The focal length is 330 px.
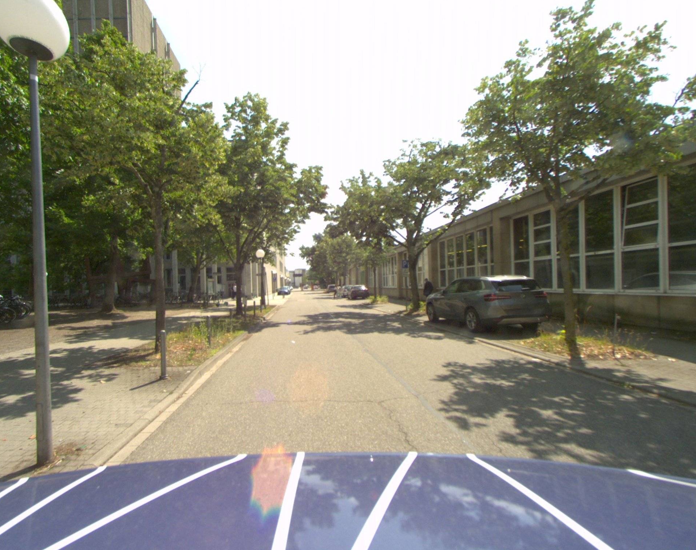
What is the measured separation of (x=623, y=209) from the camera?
10.7 meters

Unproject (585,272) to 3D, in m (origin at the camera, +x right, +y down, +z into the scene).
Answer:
(7.38, -0.06, 11.79)

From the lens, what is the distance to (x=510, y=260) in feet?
50.2

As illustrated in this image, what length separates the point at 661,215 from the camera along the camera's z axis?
9544 millimetres

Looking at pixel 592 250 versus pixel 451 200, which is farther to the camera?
pixel 451 200

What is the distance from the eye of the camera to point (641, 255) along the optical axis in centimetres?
1032

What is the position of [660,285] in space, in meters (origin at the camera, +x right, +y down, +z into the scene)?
(7.64, 0.28, 9.49)

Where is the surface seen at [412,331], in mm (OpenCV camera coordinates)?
(2099, 1972, 11878)

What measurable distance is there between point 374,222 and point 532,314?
11.0 meters

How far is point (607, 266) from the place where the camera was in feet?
38.4

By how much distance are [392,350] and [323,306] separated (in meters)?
16.7

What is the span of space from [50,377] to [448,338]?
389 inches

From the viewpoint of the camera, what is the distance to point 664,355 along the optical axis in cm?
777

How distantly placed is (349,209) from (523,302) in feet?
32.5

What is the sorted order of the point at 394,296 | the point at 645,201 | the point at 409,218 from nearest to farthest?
the point at 645,201, the point at 409,218, the point at 394,296

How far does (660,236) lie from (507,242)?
587 centimetres

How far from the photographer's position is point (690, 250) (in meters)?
8.96

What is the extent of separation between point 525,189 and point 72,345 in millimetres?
12561

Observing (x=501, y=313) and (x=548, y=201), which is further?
(x=501, y=313)

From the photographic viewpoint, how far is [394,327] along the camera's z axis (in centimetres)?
1300

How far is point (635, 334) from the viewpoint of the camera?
33.1ft

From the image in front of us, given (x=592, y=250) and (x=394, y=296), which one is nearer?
(x=592, y=250)

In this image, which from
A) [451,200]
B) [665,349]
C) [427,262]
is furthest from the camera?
[427,262]
